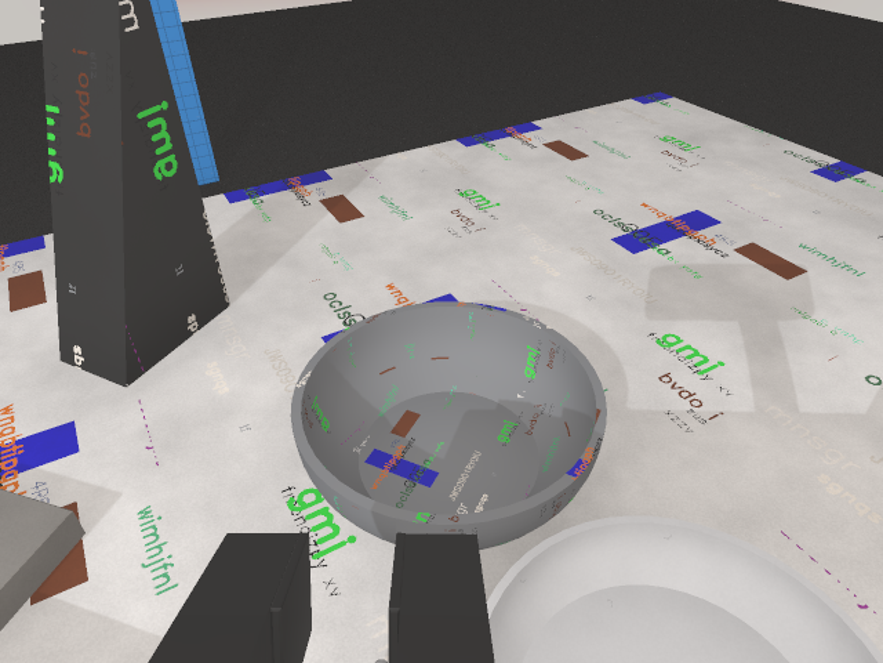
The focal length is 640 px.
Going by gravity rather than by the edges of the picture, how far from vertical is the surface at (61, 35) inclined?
~21 deg
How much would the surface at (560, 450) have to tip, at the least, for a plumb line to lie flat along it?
~45 deg
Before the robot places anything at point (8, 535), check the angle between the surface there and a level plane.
~0 deg
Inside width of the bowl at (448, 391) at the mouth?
~10 cm
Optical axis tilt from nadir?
~52 deg
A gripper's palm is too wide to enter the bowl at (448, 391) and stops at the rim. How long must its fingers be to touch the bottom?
~3 cm
